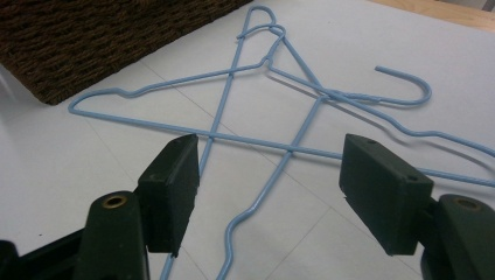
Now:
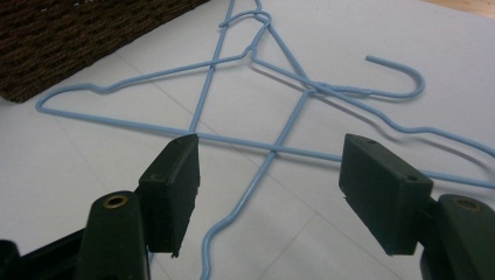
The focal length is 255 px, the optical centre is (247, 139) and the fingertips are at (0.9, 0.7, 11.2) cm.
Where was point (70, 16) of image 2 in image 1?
[103, 27]
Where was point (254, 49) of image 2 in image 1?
[270, 59]
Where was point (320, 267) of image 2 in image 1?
[335, 256]
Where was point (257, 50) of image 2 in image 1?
[273, 60]
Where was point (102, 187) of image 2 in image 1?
[130, 180]
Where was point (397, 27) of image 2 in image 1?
[404, 40]
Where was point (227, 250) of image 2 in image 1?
[247, 239]
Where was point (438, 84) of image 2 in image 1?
[444, 92]
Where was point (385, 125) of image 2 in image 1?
[395, 129]
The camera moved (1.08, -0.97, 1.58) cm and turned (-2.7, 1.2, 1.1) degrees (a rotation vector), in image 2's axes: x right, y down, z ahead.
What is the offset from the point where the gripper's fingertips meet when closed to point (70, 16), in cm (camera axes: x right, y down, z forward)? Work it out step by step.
Same point in image 1: (103, 27)
Lens distortion: small
With the camera's turn undone = (103, 27) rotated by (2.7, -1.2, -1.1) degrees = (90, 14)
Shift in x = 90 - 70 = 20 px
Pixels from centre = 90 - 247 = -157 px
Depth = (focal length * move right - pixels from centre * move ahead) / shift = (255 * 1.08 - (-157) * 1.58) / 20 = (275.4 - (-248.06)) / 20 = 523.46 / 20 = 26.2 cm
Right of the camera: about -18.4 cm
Down from the camera: about -12.7 cm
From the fingertips = (right, down, depth) - fingertips = (-18.4, -12.7, 26.2) - (0.9, 0.7, 11.2) = (-19.3, -13.4, 15.0) cm
Between the fingers? no
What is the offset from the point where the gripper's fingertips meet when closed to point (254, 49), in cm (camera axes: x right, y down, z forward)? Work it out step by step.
Same point in image 1: (270, 59)
Lens distortion: small
With the camera's turn undone = (270, 59) rotated by (2.7, -1.2, -1.1) degrees = (263, 45)
Shift in x = 263 - 254 = 9 px, too small to triangulate
Depth by eye: about 27.0 cm
Right of the camera = (x - centre x) * depth / focal length = (254 - 247) * 27.0 / 255 = 0.7 cm
Down from the camera = (y - centre y) * depth / focal length = (49 - 139) * 27.0 / 255 = -9.5 cm
From the fingertips = (right, down, depth) - fingertips = (0.7, -9.5, 27.0) - (0.9, 0.7, 11.2) = (-0.2, -10.2, 15.8) cm
Between the fingers? no
